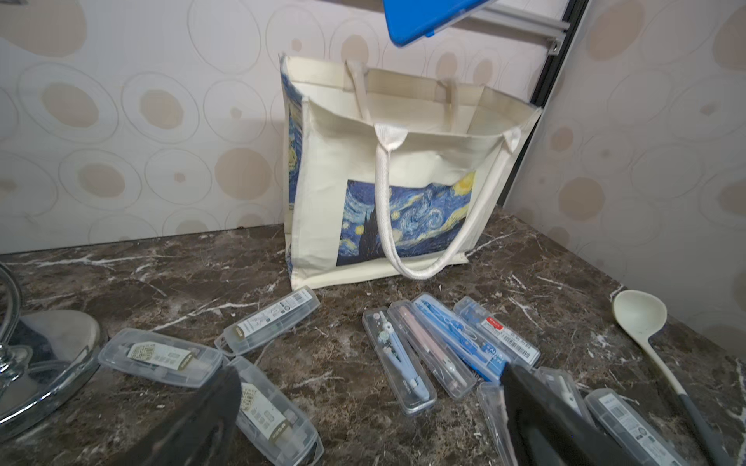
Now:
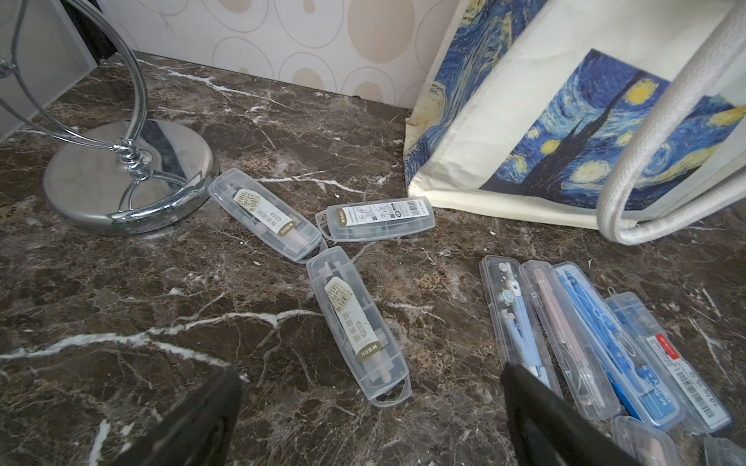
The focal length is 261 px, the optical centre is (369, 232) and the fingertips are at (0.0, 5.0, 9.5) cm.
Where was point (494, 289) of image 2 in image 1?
[374, 335]
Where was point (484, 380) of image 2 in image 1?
[383, 410]
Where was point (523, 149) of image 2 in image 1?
[346, 235]
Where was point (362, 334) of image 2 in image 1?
[271, 419]
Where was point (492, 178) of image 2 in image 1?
[338, 257]
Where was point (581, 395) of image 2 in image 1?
[447, 383]
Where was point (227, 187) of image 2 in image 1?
[118, 349]
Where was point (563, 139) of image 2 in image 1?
[364, 224]
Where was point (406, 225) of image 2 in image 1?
[296, 313]
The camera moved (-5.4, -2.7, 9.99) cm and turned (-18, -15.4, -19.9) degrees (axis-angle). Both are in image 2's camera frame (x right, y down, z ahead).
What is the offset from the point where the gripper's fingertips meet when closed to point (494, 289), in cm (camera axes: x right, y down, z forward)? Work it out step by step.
Same point in image 1: (374, 335)
Lens distortion: small
Corrected for the turn = (374, 335) rotated by (18, 15.4, 19.9) degrees = (422, 258)
Shift in x = 422 - 494 = -72 px
Pixels from centre = 422 - 369 = 53 px
Depth = (focal length * move right - pixels from centre * move ahead) / shift = (261 * (-5.4) - 53 * 9.99) / (-72) = (-1409.4 - 529.47) / (-72) = -1938.87 / (-72) = 26.9 cm
Right of the camera: about 12.8 cm
Down from the camera: about 5.6 cm
From the fingertips = (right, down, depth) - fingertips = (12.8, 5.6, 26.9) - (0.0, 5.0, 9.5) = (12.8, 0.6, 17.4) cm
Between the fingers? no
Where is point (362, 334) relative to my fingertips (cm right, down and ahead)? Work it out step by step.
Same point in image 1: (271, 419)
Lens distortion: small, but non-square pixels can throw off triangulation
Depth: about 22.3 cm
Right of the camera: about -0.6 cm
Down from the camera: about 8.1 cm
From the fingertips = (right, down, depth) - fingertips = (-0.6, 8.1, 22.3) - (0.0, 5.0, 9.5) = (-0.6, 3.1, 12.8) cm
Between the fingers? no
